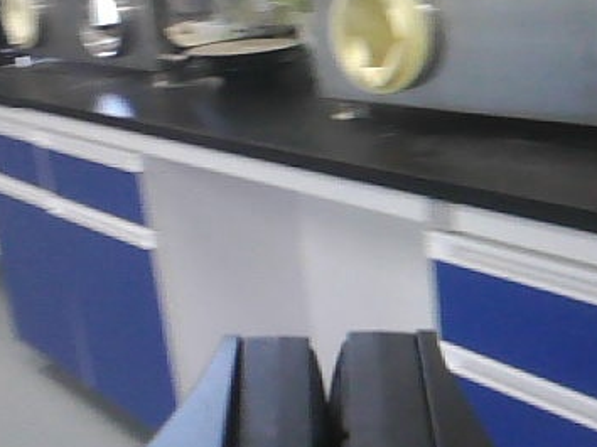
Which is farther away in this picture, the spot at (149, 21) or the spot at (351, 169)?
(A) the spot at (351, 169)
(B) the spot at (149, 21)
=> (B) the spot at (149, 21)
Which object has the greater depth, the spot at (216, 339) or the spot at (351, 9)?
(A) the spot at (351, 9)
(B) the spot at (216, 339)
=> (B) the spot at (216, 339)
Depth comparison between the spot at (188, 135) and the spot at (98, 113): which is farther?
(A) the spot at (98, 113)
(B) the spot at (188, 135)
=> (A) the spot at (98, 113)
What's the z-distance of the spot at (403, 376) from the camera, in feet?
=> 0.4 feet
